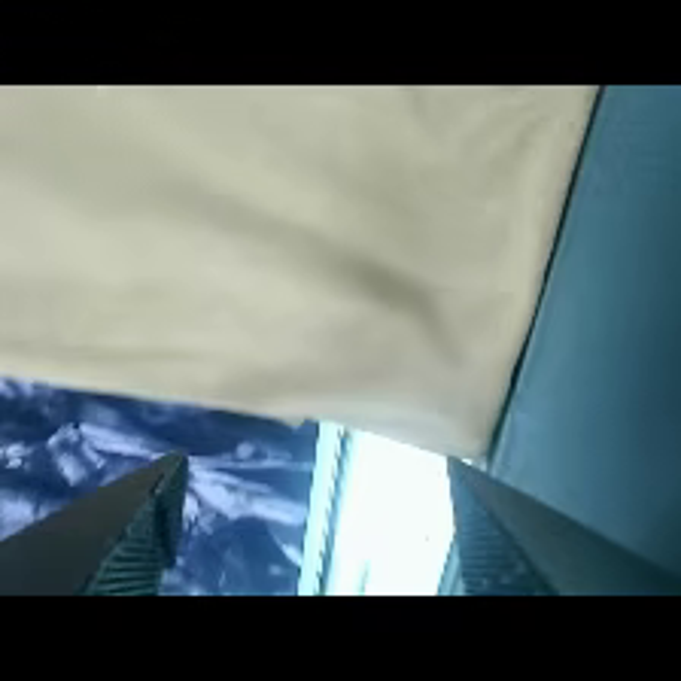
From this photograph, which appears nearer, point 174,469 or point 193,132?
point 174,469

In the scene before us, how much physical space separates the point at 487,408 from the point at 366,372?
4.6 centimetres

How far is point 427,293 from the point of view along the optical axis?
226mm

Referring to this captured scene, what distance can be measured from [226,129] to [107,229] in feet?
0.176

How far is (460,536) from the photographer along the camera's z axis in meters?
0.154

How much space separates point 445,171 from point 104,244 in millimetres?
117

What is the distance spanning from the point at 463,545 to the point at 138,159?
0.161 meters

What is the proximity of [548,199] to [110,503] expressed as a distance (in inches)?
6.43

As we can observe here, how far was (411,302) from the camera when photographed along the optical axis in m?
0.227

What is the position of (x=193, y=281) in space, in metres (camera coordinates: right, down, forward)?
(-0.036, -0.033, 0.240)

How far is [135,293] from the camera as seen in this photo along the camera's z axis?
24.6cm

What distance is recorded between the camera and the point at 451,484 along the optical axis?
0.162 metres

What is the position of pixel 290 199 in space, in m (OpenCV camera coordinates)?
(-0.002, -0.058, 0.227)

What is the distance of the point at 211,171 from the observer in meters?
0.229

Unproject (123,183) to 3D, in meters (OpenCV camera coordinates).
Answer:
(-0.059, -0.065, 0.234)

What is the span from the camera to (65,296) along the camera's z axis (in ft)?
0.817

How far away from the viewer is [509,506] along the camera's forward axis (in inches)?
5.28

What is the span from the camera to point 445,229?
224 millimetres

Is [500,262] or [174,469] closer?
[174,469]

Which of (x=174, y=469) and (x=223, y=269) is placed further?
(x=223, y=269)

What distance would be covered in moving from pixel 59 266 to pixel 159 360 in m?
0.048
